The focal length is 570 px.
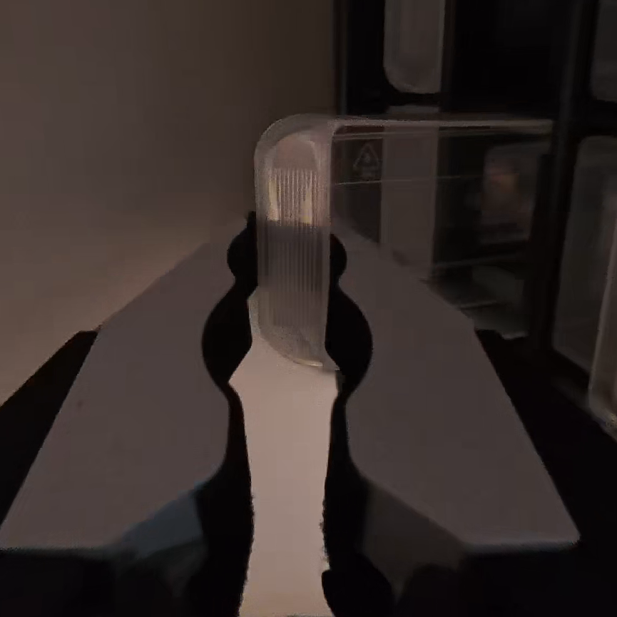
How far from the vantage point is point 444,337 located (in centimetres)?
9.5

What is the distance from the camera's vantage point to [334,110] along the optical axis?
8.54 inches

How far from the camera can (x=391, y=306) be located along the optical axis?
101 millimetres

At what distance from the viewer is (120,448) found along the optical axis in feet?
0.250
